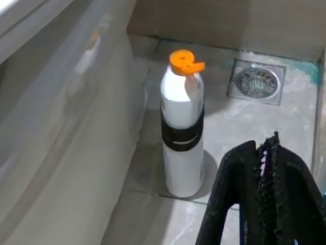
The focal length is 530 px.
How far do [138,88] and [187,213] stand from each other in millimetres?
229

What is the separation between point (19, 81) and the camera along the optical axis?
1.435 ft

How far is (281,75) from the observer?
95.2 centimetres

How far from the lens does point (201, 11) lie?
0.95 metres

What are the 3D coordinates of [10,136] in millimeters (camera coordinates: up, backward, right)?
(-11, -405, -112)

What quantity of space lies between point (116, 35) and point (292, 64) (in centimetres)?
51.5

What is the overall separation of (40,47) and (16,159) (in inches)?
4.13

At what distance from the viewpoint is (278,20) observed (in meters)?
0.92

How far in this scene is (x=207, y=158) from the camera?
0.85 metres

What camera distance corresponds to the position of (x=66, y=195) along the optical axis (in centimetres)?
65.7

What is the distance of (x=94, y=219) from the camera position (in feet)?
2.43

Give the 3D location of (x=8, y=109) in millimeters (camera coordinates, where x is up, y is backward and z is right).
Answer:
(9, -417, -116)

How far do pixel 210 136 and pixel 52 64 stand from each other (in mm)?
464

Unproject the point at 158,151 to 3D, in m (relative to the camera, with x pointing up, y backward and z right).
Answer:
(-0.048, -0.852, -0.006)

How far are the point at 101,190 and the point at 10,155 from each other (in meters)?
0.36

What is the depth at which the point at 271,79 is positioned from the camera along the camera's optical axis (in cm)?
94.8

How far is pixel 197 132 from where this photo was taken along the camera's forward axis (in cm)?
69.6
